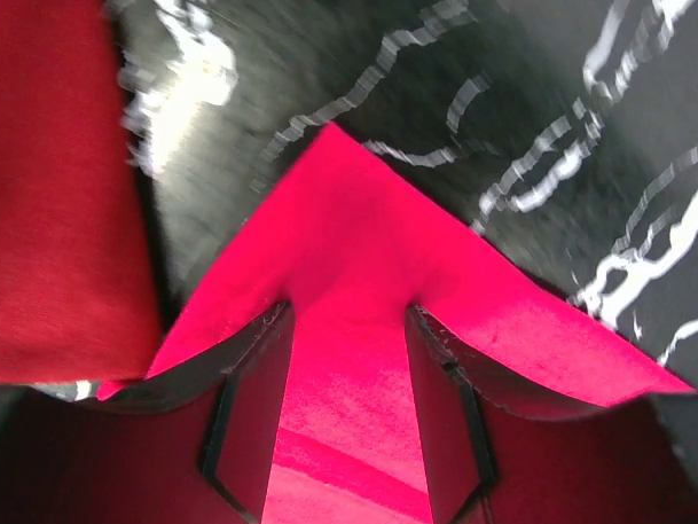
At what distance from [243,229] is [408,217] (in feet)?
0.169

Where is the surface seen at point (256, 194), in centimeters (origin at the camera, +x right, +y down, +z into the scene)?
(-2.8, -2.1, 13.6)

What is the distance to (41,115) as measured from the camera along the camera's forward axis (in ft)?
0.347

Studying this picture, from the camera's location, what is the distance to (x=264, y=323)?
0.399 feet

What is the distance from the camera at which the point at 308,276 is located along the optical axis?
0.146m

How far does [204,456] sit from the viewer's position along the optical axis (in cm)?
6.9

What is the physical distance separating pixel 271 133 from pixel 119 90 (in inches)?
1.62

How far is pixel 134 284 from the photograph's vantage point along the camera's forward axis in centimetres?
13.1

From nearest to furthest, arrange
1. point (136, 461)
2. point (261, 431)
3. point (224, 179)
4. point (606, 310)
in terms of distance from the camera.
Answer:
point (136, 461), point (261, 431), point (224, 179), point (606, 310)

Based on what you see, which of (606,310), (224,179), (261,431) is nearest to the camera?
(261,431)

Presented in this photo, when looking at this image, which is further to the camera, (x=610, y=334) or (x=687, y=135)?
(x=610, y=334)

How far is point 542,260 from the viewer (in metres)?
0.151

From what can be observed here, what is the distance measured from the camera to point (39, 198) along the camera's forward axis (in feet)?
0.364

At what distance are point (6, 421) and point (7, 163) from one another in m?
0.097

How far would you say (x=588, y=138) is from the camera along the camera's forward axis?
0.135 m

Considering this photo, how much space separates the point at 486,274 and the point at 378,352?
0.046 meters

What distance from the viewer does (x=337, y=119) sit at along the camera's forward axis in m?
0.129

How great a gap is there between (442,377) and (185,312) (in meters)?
0.091

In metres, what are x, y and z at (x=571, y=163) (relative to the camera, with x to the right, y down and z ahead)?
(0.069, -0.031, 0.138)

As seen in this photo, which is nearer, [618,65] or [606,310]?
[618,65]

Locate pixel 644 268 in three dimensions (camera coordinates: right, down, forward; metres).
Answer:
(0.104, 0.002, 0.155)

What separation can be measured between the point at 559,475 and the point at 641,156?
12.7 centimetres

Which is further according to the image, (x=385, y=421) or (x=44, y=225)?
(x=385, y=421)
